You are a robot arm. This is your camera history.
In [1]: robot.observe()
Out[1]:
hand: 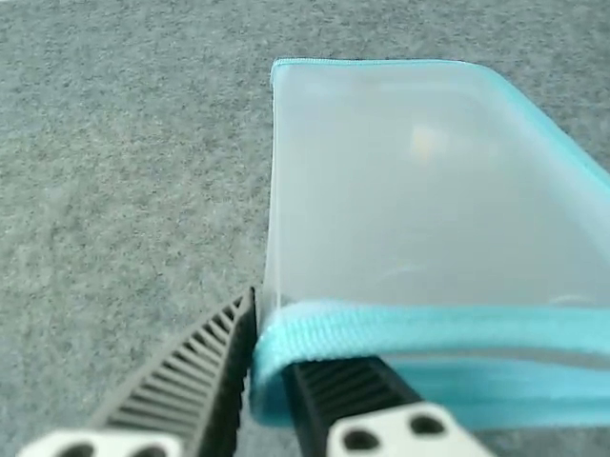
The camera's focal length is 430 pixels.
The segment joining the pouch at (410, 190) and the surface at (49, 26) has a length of 30.3 centimeters.
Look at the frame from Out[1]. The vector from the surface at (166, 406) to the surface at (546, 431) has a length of 14.6 centimeters.
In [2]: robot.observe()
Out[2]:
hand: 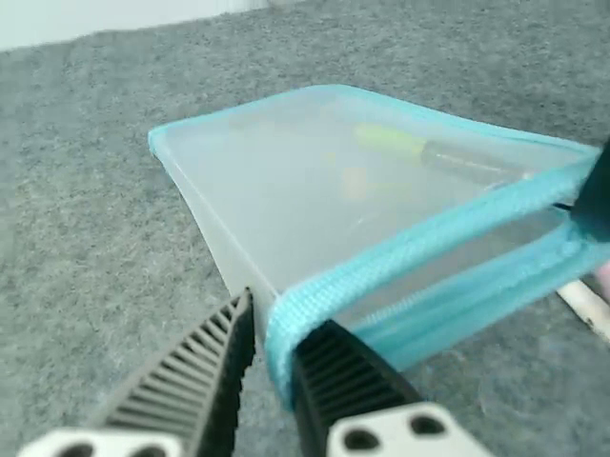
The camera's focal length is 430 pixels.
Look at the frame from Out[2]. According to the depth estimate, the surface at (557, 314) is 19.3 centimeters from the camera.
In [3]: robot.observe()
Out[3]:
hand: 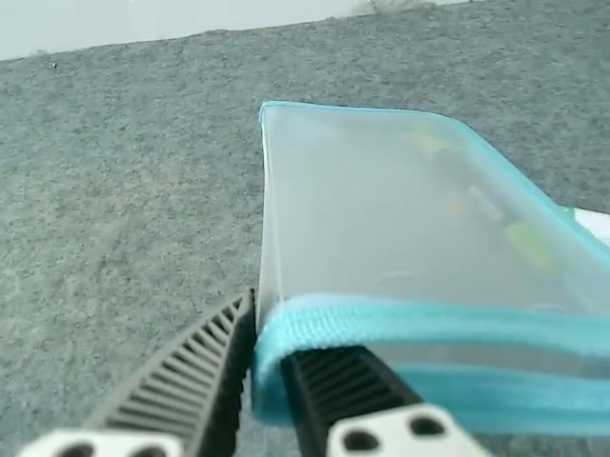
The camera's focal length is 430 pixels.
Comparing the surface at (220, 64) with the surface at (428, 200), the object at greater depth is the surface at (220, 64).
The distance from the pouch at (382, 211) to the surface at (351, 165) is 3.5 centimeters.
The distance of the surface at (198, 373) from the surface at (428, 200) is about 16.0 centimeters.
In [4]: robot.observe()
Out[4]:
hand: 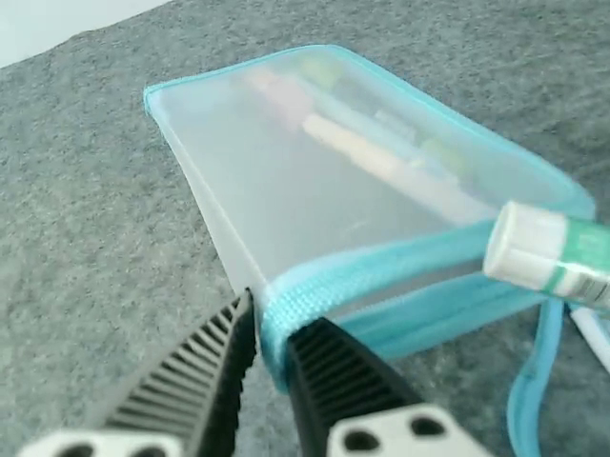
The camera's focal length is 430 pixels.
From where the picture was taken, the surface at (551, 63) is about 23.2 centimeters away.
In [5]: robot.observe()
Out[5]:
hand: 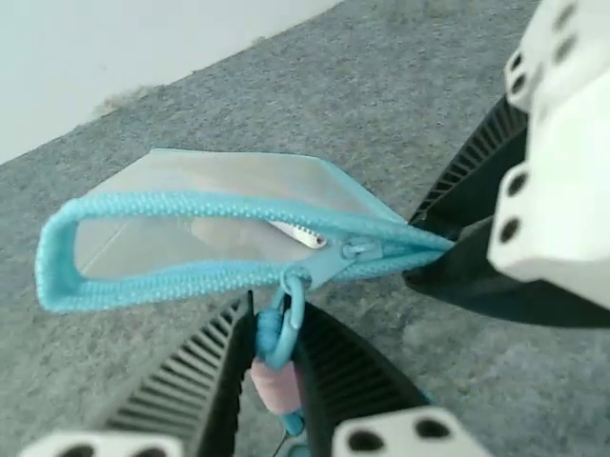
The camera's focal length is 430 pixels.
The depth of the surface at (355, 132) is 31.3 centimeters.
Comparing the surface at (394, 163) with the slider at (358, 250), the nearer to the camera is the slider at (358, 250).
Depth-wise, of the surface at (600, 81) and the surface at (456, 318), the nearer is the surface at (600, 81).
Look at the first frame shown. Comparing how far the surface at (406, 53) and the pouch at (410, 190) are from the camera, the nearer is the pouch at (410, 190).
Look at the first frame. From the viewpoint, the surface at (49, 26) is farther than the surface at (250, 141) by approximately 7.8 centimeters.
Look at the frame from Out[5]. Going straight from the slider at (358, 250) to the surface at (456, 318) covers 11.4 centimeters.
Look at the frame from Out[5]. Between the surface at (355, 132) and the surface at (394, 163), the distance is 4.4 centimeters.
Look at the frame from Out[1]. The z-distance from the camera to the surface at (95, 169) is 24.7 centimeters.
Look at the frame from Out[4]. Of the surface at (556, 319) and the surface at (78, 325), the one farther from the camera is the surface at (78, 325).
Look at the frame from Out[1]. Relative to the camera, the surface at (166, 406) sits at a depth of 8.0 centimeters.
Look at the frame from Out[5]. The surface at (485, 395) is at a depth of 18.9 centimeters.
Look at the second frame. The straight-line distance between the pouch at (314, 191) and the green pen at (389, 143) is 5.4 centimeters.
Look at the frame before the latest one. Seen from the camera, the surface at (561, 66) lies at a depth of 22.9 centimeters.
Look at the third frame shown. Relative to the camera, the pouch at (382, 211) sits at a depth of 21.1 centimeters.
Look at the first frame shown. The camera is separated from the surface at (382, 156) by 22.1 centimeters.
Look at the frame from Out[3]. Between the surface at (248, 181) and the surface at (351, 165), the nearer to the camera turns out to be the surface at (351, 165).
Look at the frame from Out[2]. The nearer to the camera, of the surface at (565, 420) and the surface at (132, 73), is the surface at (565, 420).
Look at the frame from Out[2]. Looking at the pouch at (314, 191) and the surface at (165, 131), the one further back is the surface at (165, 131).
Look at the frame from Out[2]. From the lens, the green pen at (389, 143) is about 23.0 centimeters away.
